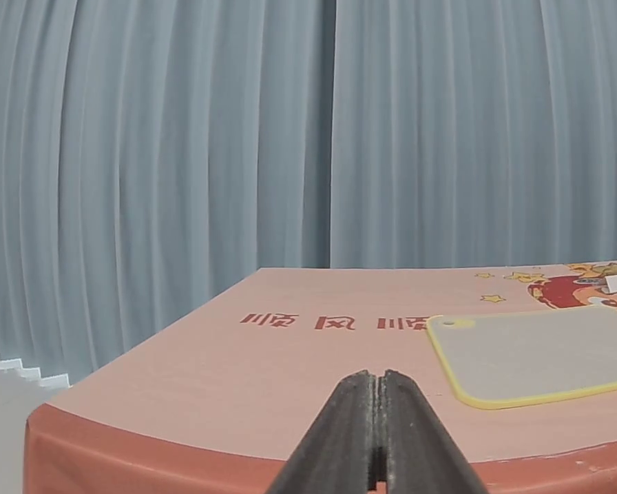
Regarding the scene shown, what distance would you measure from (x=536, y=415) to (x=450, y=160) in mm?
1050

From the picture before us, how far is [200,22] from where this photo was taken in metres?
1.224

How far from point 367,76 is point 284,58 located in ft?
0.999

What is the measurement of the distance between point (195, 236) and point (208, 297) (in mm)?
231

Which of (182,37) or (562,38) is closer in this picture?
(562,38)

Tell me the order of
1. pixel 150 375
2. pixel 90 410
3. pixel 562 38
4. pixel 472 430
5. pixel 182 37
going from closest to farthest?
pixel 472 430 → pixel 90 410 → pixel 150 375 → pixel 562 38 → pixel 182 37

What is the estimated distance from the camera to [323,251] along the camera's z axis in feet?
4.093

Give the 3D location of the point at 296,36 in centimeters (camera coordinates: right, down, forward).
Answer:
(-6.1, -74.6, 115.3)

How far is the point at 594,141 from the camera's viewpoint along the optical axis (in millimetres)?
1024

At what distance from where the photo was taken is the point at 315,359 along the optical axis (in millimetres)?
344

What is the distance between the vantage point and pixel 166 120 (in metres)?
1.299

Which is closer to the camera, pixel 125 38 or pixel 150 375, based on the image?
pixel 150 375

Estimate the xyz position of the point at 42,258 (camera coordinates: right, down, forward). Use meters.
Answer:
(-1.235, 0.084, 1.505)

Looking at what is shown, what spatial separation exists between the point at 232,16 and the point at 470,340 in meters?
1.373

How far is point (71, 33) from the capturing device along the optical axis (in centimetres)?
134.0

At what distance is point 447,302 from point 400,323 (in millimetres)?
109

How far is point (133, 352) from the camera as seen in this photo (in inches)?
13.94

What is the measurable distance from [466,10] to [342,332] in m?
1.247

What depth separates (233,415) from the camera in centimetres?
25.3

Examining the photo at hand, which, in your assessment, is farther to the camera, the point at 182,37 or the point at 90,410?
the point at 182,37

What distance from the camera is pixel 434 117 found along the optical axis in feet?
3.677

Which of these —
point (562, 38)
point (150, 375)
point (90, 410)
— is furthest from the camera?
point (562, 38)

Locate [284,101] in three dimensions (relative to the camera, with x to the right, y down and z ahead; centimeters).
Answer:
(-9.2, -50.2, 119.2)
